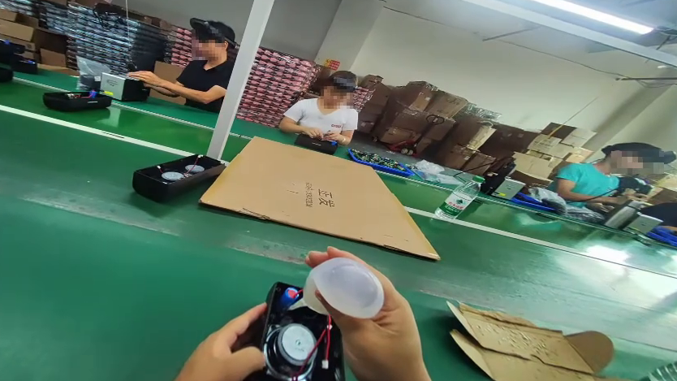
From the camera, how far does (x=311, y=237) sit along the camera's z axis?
634 millimetres

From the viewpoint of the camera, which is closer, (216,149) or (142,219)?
(142,219)

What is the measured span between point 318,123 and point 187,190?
1.078 metres

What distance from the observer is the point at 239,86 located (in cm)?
61.9

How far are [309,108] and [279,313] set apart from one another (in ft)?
4.420

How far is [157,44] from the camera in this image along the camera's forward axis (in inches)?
107.36

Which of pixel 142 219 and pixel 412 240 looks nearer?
pixel 142 219

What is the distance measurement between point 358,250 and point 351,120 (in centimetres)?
116.8

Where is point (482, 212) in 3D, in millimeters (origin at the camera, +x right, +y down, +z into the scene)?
(818, 147, 1744)

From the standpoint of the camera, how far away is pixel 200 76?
1.242 meters

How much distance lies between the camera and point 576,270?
109.0 cm

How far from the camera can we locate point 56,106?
2.295ft

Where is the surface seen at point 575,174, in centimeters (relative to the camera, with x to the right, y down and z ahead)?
(184.3, -21.5, 243.8)

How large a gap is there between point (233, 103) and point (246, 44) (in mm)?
210

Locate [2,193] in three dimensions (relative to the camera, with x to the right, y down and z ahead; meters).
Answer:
(-0.630, 0.017, 0.378)

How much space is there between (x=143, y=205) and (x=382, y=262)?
0.568 metres

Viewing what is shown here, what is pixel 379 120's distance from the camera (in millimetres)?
5299

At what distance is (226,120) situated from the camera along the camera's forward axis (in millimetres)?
684

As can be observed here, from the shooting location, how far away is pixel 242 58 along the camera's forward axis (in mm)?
574

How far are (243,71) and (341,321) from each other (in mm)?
710
